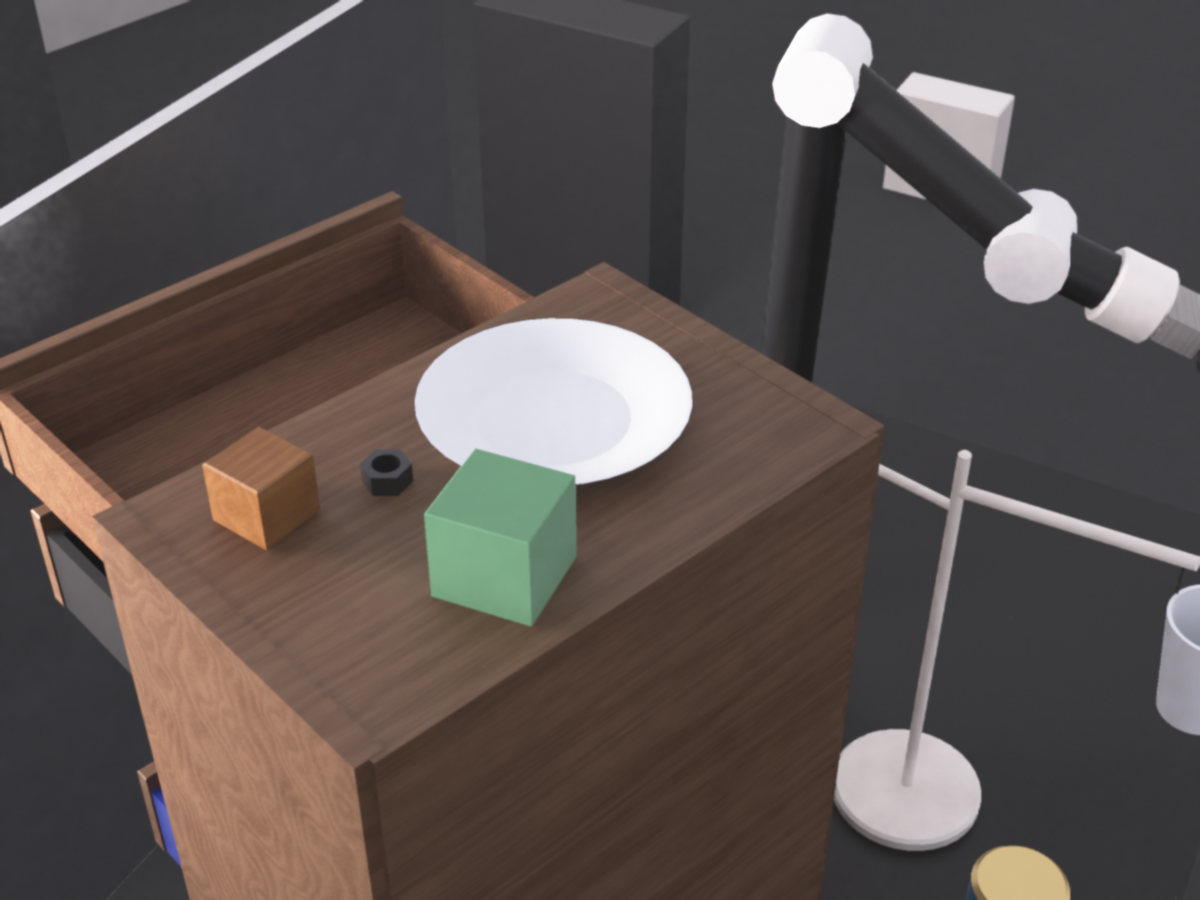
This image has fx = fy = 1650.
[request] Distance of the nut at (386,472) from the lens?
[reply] 0.96 metres.
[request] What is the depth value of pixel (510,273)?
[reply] 3.30 metres.
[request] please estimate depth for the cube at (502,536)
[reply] 0.83 metres.
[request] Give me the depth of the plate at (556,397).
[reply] 1.01 metres.
